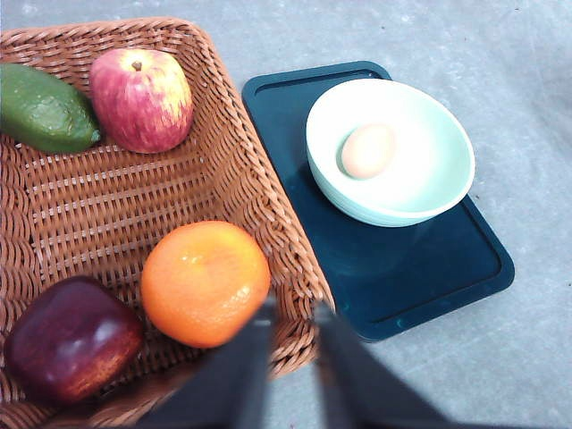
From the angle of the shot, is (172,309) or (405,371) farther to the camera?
(405,371)

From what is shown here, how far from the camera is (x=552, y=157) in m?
0.44

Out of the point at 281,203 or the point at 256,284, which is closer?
the point at 256,284

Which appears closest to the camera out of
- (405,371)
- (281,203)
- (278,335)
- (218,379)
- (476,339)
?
(218,379)

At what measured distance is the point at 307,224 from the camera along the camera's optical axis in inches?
13.40

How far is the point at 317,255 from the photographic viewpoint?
0.33 meters

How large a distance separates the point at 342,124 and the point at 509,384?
0.25 meters

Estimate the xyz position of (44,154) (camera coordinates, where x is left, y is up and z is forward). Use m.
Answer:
(0.194, 0.046, 0.312)

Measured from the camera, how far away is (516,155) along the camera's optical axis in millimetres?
429

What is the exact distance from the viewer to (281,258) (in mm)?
266

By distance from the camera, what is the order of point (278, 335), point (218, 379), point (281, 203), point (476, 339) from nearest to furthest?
point (218, 379), point (278, 335), point (281, 203), point (476, 339)

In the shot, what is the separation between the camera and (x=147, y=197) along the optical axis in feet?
1.03

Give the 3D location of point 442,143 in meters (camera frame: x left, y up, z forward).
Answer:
(-0.127, 0.062, 0.356)

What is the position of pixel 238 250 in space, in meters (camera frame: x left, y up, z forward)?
(0.035, -0.022, 0.241)

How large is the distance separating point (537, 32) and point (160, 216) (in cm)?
55.4

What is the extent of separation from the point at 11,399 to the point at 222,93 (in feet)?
0.76

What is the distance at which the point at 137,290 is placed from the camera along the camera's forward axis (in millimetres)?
280

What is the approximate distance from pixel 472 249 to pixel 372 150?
0.12m

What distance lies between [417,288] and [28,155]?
0.32 meters

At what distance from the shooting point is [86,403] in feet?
0.71

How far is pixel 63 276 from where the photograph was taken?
273mm

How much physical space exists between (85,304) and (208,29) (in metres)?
0.33

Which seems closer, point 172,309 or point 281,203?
point 172,309
